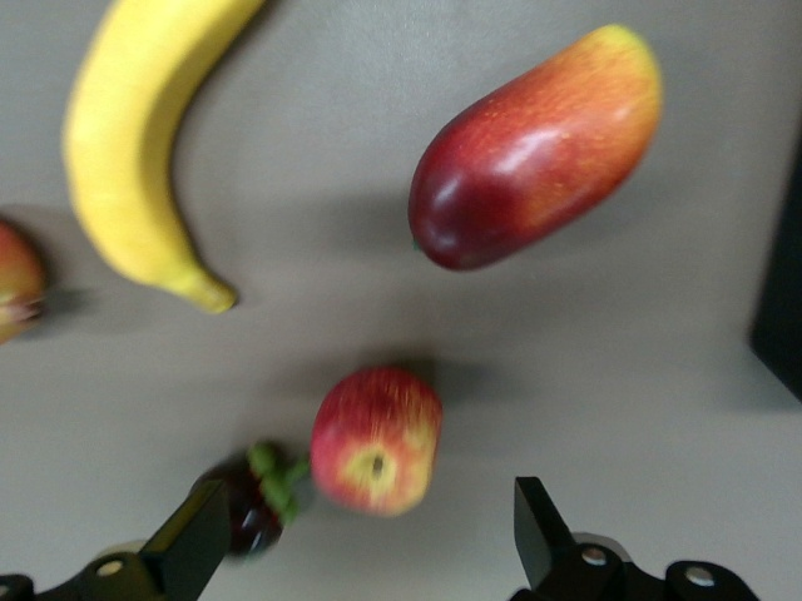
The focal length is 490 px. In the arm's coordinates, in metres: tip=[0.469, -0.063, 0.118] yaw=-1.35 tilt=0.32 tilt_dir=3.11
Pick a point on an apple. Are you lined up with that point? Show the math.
Apple: at (376, 438)
Going straight down, the gripper lands at: (403, 330)
Offset right in the image: about -0.008 m
Offset up in the image: about -0.028 m
Image right, in the arm's axes = (cos(yaw), sin(yaw)) = (cos(-1.35), sin(-1.35)) = (0.219, -0.976)
Image up, in the arm's axes = (-sin(yaw), cos(yaw)) = (0.976, 0.219)
Move = offset right * image right + offset up * image up = -0.008 * (0.219, -0.976) + (-0.028) * (0.976, 0.219) = (-0.029, 0.002) m
Target = tip + move = (0.469, -0.063) + (-0.029, 0.002) = (0.440, -0.061) m
Distance to move = sqrt((-0.029)^2 + 0.002^2) = 0.029 m
Lined up (within 0.02 m)? 0.029 >= 0.02, so no
